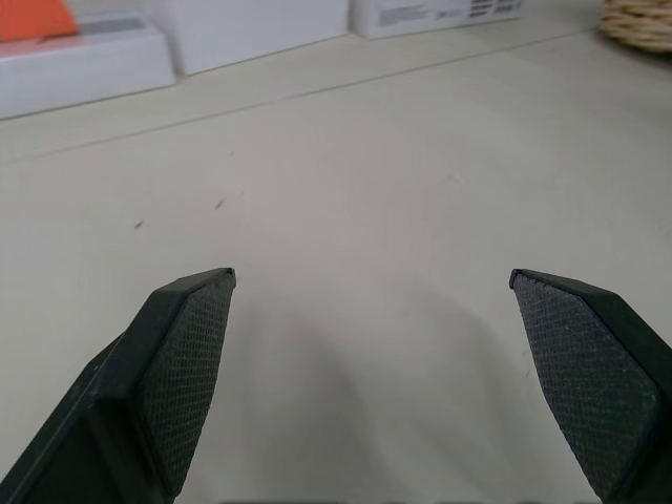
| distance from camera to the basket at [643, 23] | 326 mm |
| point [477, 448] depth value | 111 mm |
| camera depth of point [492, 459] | 108 mm |
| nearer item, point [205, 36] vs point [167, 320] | point [167, 320] |
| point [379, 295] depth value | 151 mm |
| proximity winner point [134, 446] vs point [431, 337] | point [134, 446] |
